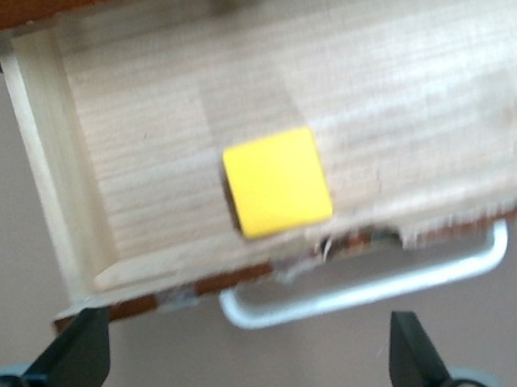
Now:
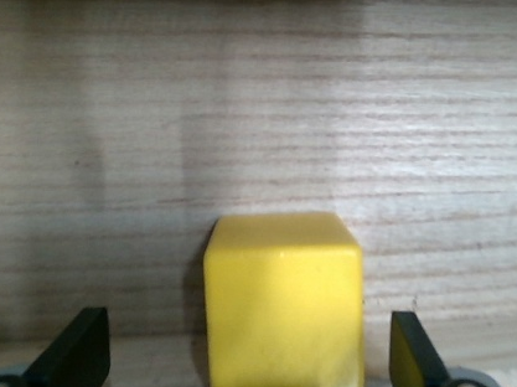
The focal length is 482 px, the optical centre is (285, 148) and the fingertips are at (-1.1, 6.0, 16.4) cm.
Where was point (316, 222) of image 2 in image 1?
[294, 133]
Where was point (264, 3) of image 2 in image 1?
[232, 10]
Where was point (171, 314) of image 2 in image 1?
[222, 218]
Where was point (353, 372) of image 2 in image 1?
[325, 206]
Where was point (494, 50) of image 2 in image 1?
out of view
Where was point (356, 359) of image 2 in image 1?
[325, 198]
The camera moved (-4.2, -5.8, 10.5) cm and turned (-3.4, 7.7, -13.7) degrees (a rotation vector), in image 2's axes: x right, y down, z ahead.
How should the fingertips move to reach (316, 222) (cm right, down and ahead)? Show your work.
Same point in image 1: (294, 133)
Lens distortion: small
Corrected for the turn = (294, 133) rotated by (3.4, -7.7, 13.7) degrees = (236, 99)
Shift in y = 99 - 222 = -123 px
Pixels from centre = 99 - 148 = -49 px
Depth = (focal length × move down - pixels from centre × move ahead) / shift = (482 × (-5.8) - (-49) × 10.5) / (-123) = (-2795.6 - (-514.5)) / (-123) = -2281.1 / (-123) = 18.5 cm
Right of the camera = (x - centre x) × depth / focal length = (316 - 285) × 18.5 / 482 = 1.2 cm
Down from the camera = (y - centre y) × depth / focal length = (222 - 148) × 18.5 / 482 = 2.8 cm
From the fingertips = (right, down, depth) - fingertips = (1.2, 2.8, 18.5) - (-1.1, 6.0, 16.4) = (2.3, -3.2, 2.1) cm
Between the fingers? no
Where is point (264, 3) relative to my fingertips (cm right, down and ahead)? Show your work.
Same point in image 1: (232, 10)
Lens distortion: small
Corrected for the turn = (232, 10) rotated by (3.4, -7.7, 13.7) degrees = (203, -41)
Shift in x = 203 - 264 = -61 px
Pixels from centre = 203 - 285 = -82 px
Depth = (focal length × move right - pixels from centre × move ahead) / shift = (482 × (-4.2) - (-82) × 10.5) / (-61) = (-2024.4 - (-861)) / (-61) = -1163.4 / (-61) = 19.1 cm
Right of the camera = (x - centre x) × depth / focal length = (264 - 285) × 19.1 / 482 = -0.8 cm
Down from the camera = (y - centre y) × depth / focal length = (3 - 148) × 19.1 / 482 = -5.7 cm
From the fingertips = (right, down, depth) - fingertips = (-0.8, -5.7, 19.1) - (-1.1, 6.0, 16.4) = (0.3, -11.7, 2.7) cm
Between the fingers? no
